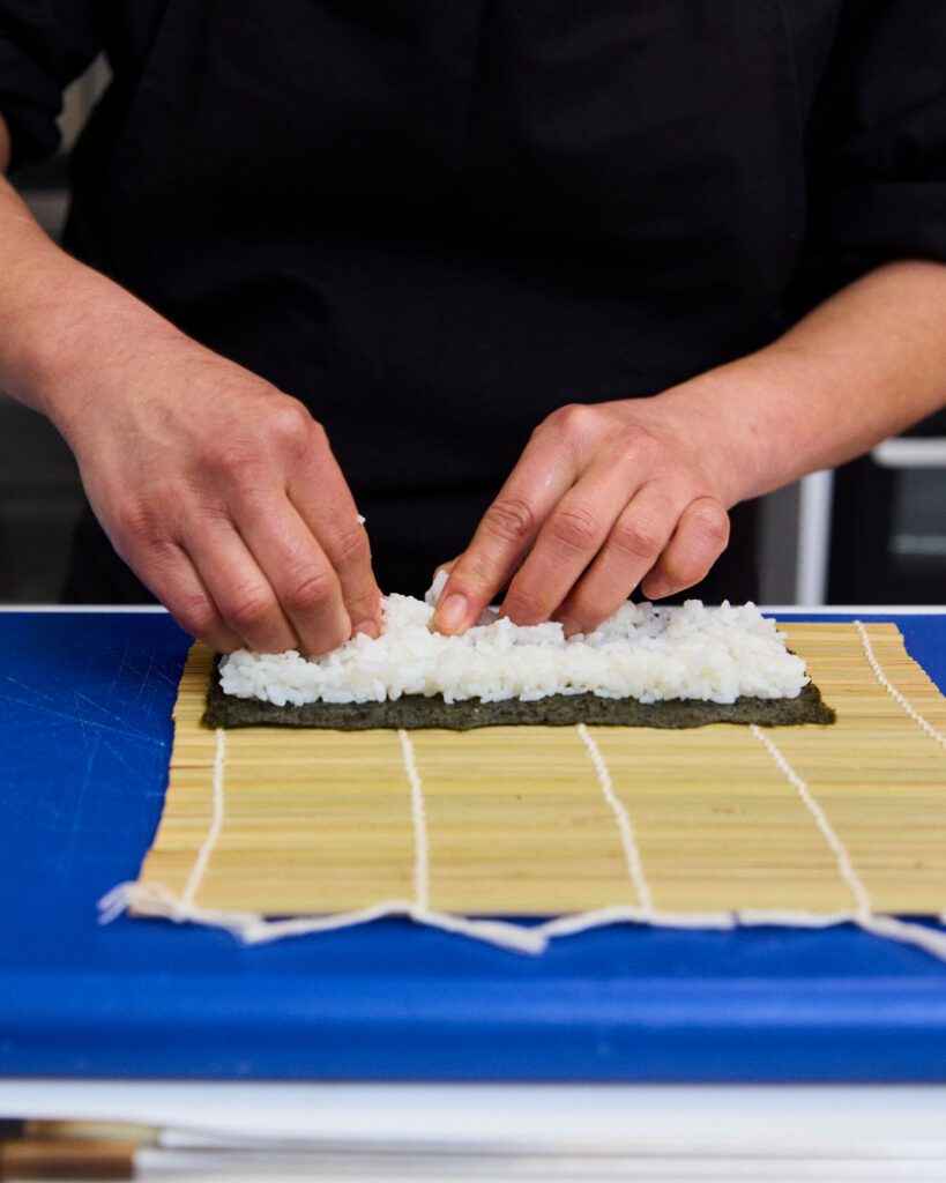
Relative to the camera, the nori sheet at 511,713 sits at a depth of 63.4 cm.
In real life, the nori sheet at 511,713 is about 20.0 cm long.
